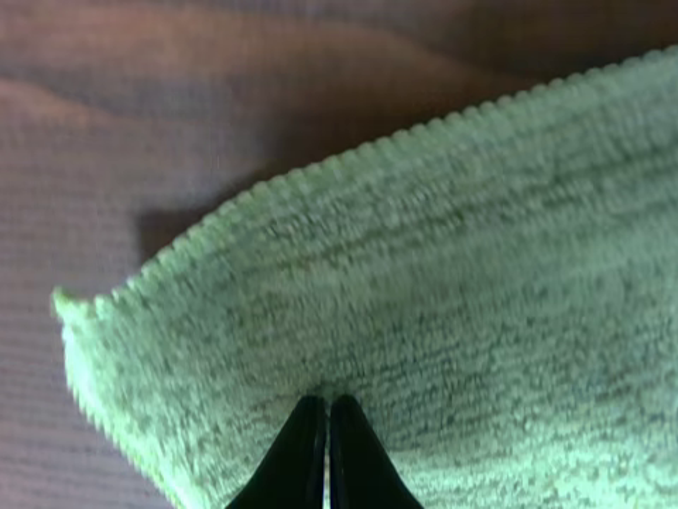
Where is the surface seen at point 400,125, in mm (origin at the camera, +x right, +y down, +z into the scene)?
(10, -22, 78)

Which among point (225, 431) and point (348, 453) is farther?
point (225, 431)

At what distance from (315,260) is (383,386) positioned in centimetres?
2.9

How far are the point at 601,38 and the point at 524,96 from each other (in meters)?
0.01

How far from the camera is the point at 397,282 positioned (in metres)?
0.09

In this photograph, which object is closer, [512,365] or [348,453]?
[348,453]

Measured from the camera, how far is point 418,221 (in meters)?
0.08

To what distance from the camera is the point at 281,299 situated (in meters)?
0.09

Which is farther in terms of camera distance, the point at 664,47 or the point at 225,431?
the point at 225,431

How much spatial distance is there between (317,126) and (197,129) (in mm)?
22

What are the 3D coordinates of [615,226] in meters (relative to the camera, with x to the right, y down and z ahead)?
(0.049, -0.005, 0.082)

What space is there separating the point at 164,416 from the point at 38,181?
0.05m

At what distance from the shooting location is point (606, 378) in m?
0.09

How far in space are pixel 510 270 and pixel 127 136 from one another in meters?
0.07

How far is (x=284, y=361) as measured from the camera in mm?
91

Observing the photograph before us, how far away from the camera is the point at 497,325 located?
0.09 metres

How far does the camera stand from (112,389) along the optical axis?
0.309ft

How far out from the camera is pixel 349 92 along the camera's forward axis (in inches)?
3.04

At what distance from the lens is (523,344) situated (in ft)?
0.29

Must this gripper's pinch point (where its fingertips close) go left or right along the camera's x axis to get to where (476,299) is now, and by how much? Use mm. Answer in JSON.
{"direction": "right", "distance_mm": 30}

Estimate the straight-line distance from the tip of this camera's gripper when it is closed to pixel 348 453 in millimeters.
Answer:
28

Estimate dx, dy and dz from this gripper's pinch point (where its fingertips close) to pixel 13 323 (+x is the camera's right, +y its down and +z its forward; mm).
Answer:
(-66, -19, 0)

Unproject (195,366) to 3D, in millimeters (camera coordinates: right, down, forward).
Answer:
(-29, 23, 92)
